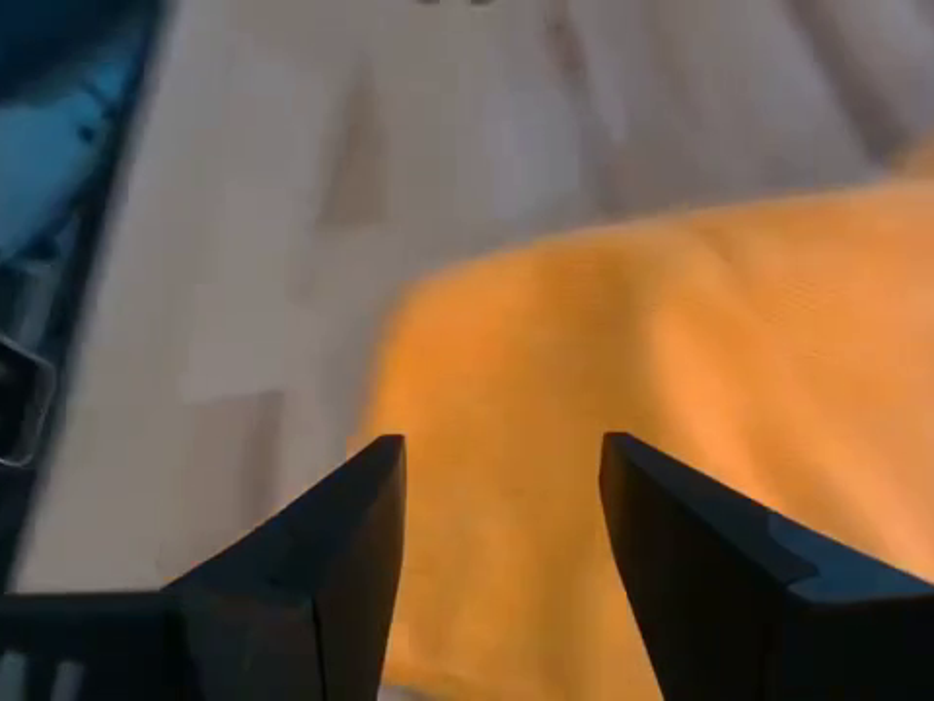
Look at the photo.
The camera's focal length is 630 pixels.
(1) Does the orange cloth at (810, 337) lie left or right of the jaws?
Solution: right
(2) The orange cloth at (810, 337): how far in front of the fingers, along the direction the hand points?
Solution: 8.1 cm
